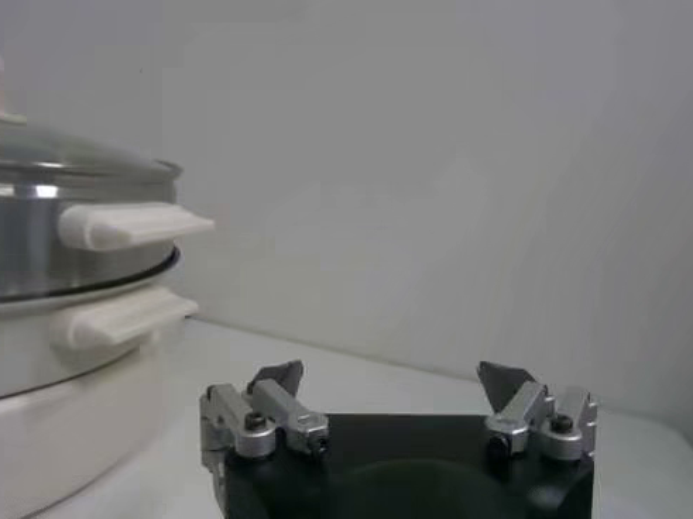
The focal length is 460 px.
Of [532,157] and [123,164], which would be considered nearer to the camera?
[123,164]

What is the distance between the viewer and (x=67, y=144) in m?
0.27

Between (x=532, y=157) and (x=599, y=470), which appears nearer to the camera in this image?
(x=599, y=470)

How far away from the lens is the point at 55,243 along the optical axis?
25.6 cm

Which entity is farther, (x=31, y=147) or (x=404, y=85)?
(x=404, y=85)

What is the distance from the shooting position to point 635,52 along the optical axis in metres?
0.45

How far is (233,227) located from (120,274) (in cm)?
33.5

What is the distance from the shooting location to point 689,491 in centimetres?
40.1

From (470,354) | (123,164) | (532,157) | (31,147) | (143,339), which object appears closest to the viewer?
(31,147)

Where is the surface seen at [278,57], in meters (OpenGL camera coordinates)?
(-0.083, 0.251, -0.577)

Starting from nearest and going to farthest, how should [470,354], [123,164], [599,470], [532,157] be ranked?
[123,164] < [599,470] < [532,157] < [470,354]

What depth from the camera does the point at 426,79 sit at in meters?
0.52

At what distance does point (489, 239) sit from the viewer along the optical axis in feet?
1.74

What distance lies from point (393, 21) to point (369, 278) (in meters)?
0.30

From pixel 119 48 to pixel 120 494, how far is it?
0.56 meters

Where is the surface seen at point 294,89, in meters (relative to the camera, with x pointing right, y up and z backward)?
(-0.064, 0.211, -0.578)

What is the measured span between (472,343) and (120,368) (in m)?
0.39

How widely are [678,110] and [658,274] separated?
17.0 centimetres

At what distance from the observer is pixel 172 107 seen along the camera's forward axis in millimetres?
627

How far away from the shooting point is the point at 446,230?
0.54 m

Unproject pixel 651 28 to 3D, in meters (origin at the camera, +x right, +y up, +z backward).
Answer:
(0.304, 0.230, -0.442)

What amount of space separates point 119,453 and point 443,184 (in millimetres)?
409

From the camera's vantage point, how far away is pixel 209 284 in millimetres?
653
